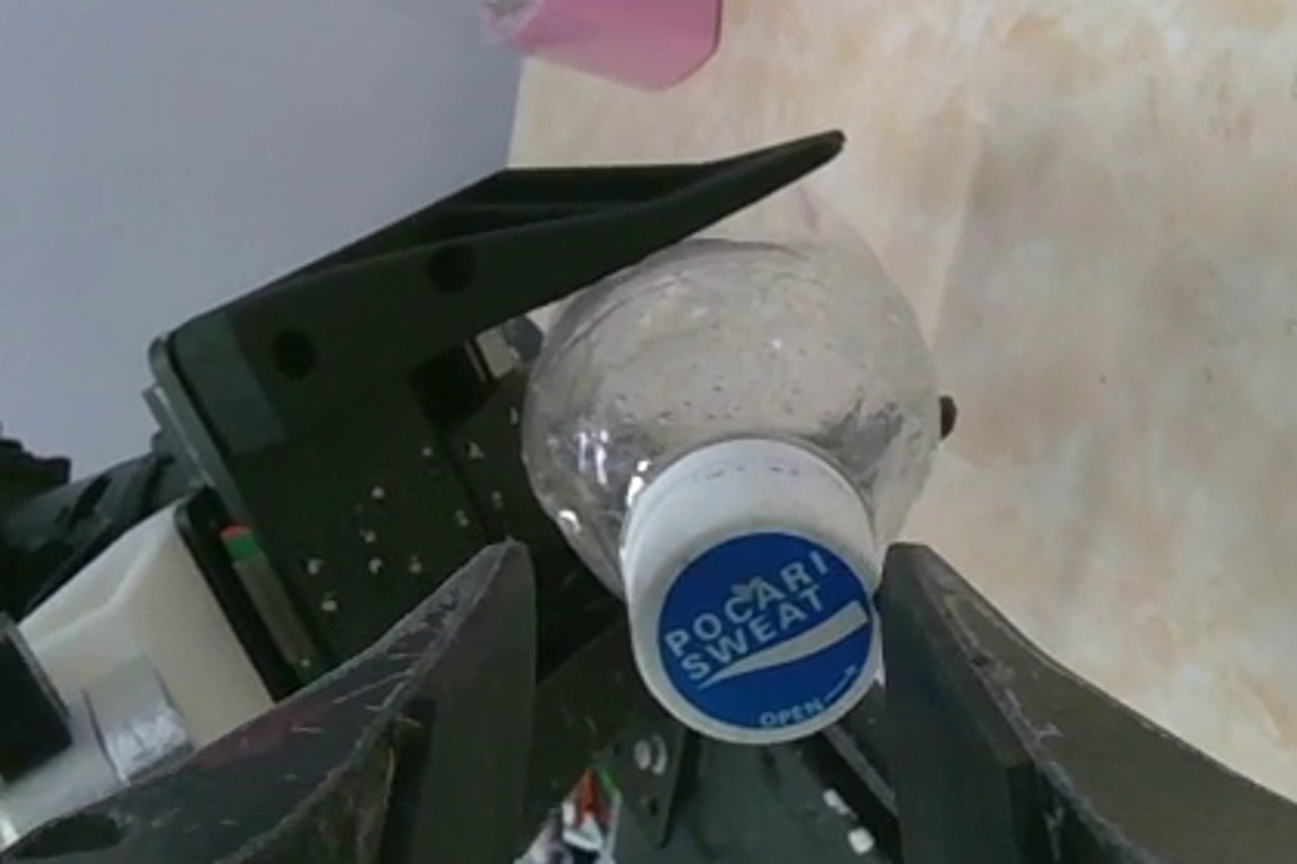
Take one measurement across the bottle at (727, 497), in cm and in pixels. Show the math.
Real size ~ 5.9 cm
Edges: (590, 566), (936, 393)
Size in the image = sqrt((936 - 590)**2 + (566 - 393)**2) = 387 px
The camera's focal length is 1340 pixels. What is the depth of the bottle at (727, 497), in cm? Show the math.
Depth = focal length * real size / size in the image = 1340 * 5.9 / 387 = 20.4 cm
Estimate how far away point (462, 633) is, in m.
0.110
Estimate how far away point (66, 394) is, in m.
0.725
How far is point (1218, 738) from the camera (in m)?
0.263
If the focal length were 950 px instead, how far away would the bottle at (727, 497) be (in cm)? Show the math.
Depth = focal length * real size / size in the image = 950 * 5.9 / 387 = 14.5 cm
